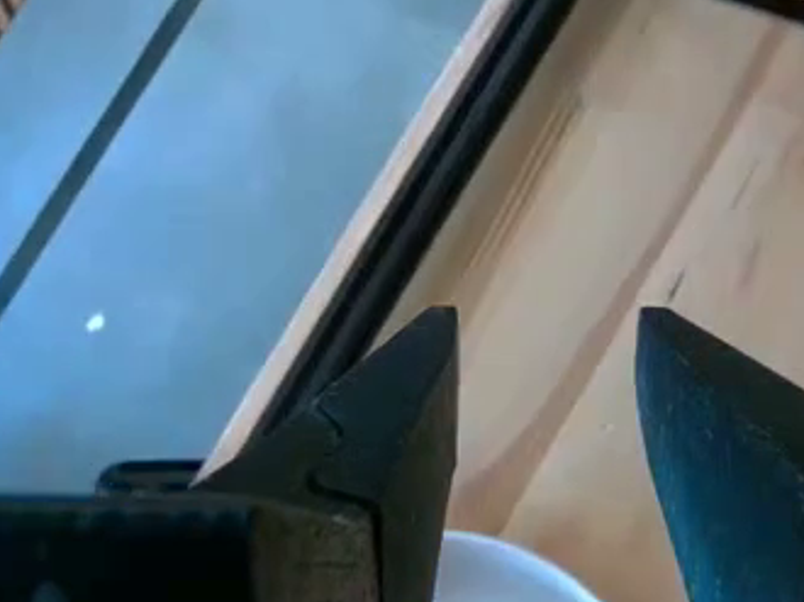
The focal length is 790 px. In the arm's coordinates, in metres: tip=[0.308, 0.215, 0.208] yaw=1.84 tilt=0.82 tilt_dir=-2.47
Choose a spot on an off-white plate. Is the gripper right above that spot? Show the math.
Off-white plate: at (510, 598)
Going straight down, the gripper lands at: (740, 456)
Gap right in the picture ≈ -0.093 m
Gap up in the picture ≈ -0.051 m
Picture right, in the arm's axes = (cos(yaw), sin(yaw)) = (cos(1.84), sin(1.84)) = (-0.266, 0.964)
Picture up, in the arm's axes = (-sin(yaw), cos(yaw)) = (-0.964, -0.266)
Move = gap right × picture right + gap up × picture up = -0.093 × (-0.266, 0.964) + (-0.051) × (-0.964, -0.266) = (0.074, -0.076) m
Target = tip + move = (0.308, 0.215) + (0.074, -0.076) = (0.382, 0.139) m
Length of the move = √(0.074² + (-0.076)²) = 0.106 m
Lined up (within 0.02 m)? 0.106 ≥ 0.02, so no
